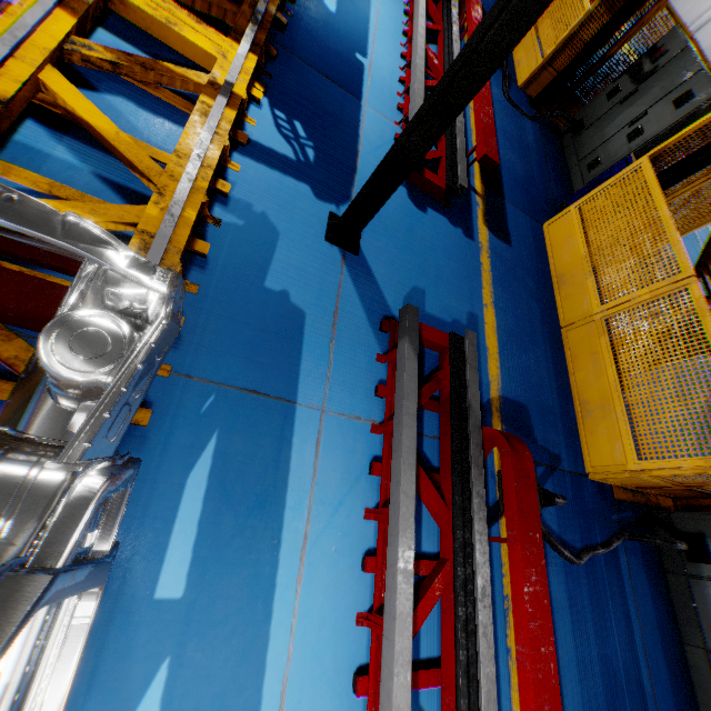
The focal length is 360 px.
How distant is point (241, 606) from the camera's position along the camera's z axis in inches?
82.5

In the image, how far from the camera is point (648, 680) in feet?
11.8

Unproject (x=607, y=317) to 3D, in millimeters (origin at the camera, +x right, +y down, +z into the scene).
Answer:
(3246, -494, 4586)

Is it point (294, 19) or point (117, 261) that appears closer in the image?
point (117, 261)

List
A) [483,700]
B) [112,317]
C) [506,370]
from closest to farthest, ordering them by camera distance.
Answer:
[112,317], [483,700], [506,370]

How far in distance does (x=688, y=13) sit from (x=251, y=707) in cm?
3731

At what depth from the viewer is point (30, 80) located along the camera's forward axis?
230cm

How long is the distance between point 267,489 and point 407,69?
595cm

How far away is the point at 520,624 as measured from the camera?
2.37 m

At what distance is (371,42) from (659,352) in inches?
219

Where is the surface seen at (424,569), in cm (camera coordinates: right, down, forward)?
(53, 162, 269)

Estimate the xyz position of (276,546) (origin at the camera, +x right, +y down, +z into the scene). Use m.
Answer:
(-0.51, 1.23, 2.29)

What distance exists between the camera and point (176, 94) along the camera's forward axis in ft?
9.81

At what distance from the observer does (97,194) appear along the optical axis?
246 centimetres

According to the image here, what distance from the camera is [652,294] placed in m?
4.17

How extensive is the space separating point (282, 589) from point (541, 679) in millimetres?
1730

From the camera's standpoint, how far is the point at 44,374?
1406 millimetres

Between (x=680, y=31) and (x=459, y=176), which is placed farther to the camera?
(x=680, y=31)

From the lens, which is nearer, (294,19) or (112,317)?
(112,317)

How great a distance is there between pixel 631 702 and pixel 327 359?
14.4 feet

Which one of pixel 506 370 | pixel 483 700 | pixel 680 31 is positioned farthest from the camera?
pixel 680 31

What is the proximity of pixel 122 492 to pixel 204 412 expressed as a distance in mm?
1104

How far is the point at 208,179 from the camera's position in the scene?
270cm
